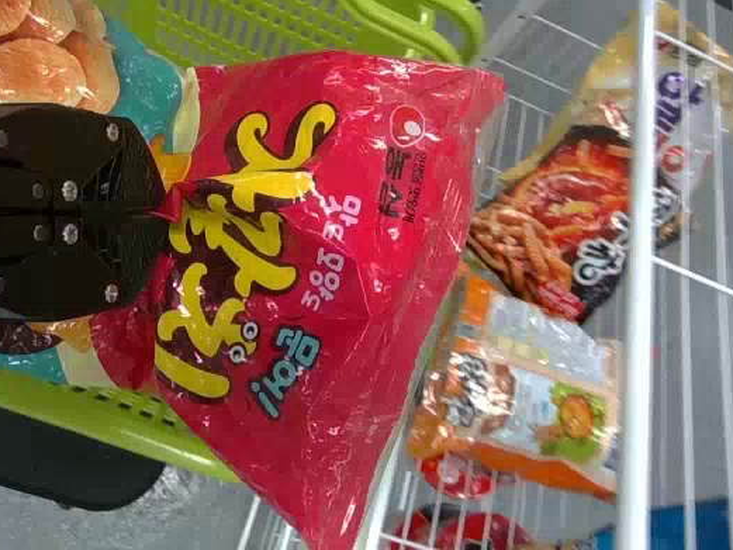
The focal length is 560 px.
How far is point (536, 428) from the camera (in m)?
0.46
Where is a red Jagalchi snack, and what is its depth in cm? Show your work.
Position in the image: (374, 179)
Edge pixels: (215, 452), (363, 55)
Span in the image = √((363 - 215)² + (452 - 55)²) = 424 px
Actual span ≈ 13.9 cm
Distance from the camera = focal length · actual span / span in the image = 560 · 13.9 / 424 = 18.4 cm
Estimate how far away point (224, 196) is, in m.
0.17
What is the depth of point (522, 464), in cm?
48.0
